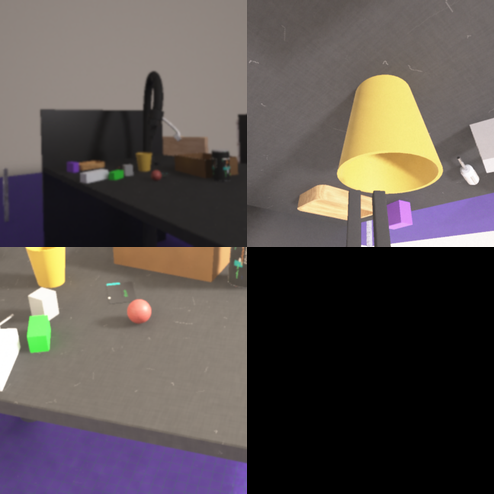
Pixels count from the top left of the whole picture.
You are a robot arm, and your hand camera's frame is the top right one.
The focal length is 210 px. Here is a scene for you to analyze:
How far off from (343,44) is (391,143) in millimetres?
91

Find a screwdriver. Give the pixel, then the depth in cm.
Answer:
(468, 173), 33.6 cm

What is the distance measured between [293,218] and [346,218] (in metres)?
0.17

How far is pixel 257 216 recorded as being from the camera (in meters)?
0.52

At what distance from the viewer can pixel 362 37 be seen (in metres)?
0.17

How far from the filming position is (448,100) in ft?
0.75

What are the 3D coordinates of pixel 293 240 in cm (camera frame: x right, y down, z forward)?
(-20.6, 31.5, 56.4)

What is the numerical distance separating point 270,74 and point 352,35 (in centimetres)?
8.8

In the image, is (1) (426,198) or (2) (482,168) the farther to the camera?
(1) (426,198)

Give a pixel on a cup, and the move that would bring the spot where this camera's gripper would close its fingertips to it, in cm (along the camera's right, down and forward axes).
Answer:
(387, 130), offset (1.4, -3.8, 2.0)

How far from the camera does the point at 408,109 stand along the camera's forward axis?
0.560ft

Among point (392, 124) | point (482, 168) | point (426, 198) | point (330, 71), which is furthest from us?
point (426, 198)

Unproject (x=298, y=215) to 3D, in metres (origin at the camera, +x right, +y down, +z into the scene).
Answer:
(-0.205, 0.262, 0.598)

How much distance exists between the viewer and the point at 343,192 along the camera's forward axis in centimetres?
43.4

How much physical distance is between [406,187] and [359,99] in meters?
0.09

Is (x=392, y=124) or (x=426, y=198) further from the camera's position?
(x=426, y=198)

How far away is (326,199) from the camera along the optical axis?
1.315ft

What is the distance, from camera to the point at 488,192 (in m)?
0.46

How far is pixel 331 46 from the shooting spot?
0.17m

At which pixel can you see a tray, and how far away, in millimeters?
(331, 207), 510 millimeters
